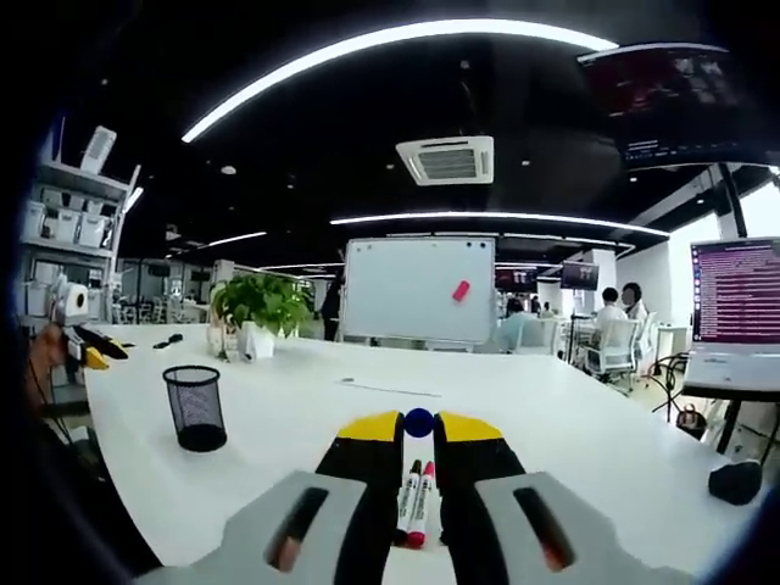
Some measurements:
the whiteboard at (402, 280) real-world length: 902 millimeters
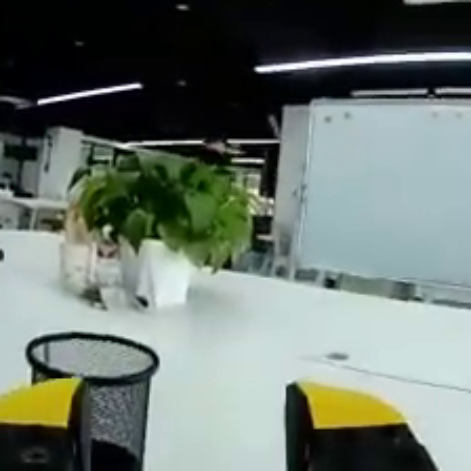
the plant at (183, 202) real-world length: 373 millimeters
